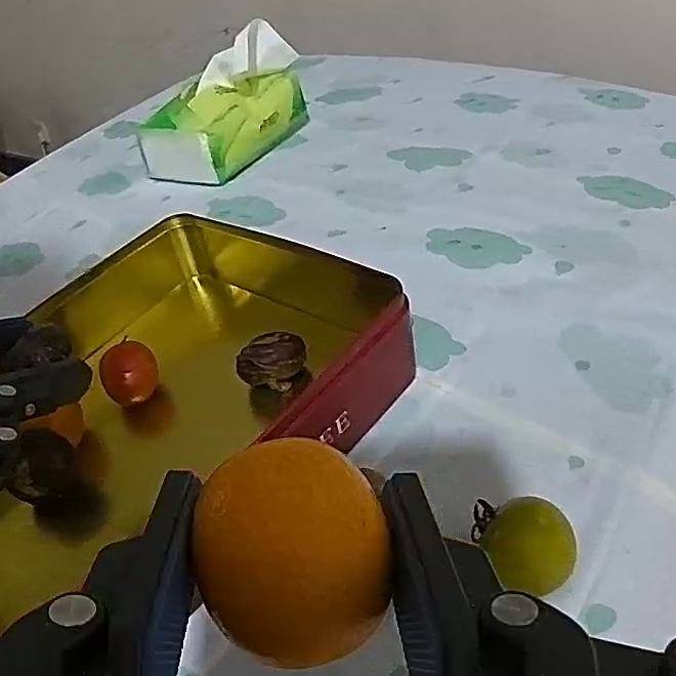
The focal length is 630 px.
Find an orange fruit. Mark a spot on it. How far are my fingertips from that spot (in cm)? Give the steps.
Where the fingertips would meet: pixel (296, 503), depth ≈ 12.9 cm
Orange fruit: pixel (292, 546), depth ≈ 9.4 cm
Ahead = object depth - fingertip depth = 9.4 - 12.9 = -3.5 cm
Right of the fingertips ≈ -0.1 cm
Down from the fingertips ≈ -0.3 cm
Straight-line distance = sqrt(ahead^2 + right^2 + down^2) = sqrt((-3.5)^2 + (-0.1)^2 + (-0.3)^2) = 3.5 cm
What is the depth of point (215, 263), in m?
0.386
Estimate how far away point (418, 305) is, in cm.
34.4
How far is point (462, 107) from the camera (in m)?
0.547
